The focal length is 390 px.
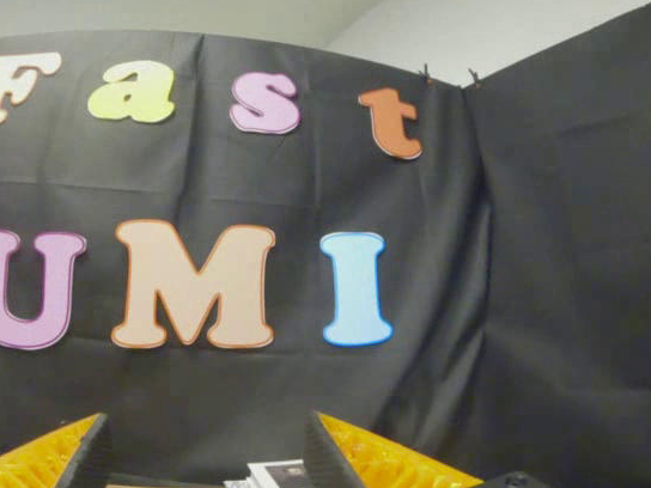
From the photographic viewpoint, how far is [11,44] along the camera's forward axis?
904 mm

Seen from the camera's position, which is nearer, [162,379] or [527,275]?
[162,379]

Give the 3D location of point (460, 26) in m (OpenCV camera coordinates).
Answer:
(0.668, -1.067, 1.398)

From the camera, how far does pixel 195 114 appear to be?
1005 mm

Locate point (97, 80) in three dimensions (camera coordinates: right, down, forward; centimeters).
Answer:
(-65.0, -59.7, 95.6)

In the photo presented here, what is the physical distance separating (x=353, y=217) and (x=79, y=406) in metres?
0.879

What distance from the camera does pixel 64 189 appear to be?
82.4 centimetres

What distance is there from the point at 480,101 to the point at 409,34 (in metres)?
0.775

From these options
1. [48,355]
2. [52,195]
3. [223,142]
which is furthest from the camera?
[223,142]

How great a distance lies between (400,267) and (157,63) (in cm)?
100.3

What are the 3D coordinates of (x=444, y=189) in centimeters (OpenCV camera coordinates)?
(38.3, -19.6, 119.9)

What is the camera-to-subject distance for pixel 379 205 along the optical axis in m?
1.107

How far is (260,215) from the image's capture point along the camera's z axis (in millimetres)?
970

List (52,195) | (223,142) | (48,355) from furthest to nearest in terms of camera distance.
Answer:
(223,142), (52,195), (48,355)

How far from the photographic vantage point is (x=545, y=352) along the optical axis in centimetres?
88.8

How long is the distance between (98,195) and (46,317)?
1.222 ft

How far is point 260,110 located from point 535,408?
47.27 inches

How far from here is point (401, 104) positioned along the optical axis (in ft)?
4.206

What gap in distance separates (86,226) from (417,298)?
2.847ft

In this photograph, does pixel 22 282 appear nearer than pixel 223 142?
Yes

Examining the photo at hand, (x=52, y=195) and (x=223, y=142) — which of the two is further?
(x=223, y=142)

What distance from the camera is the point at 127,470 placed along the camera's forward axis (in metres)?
0.672

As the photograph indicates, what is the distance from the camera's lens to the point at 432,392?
3.190 ft
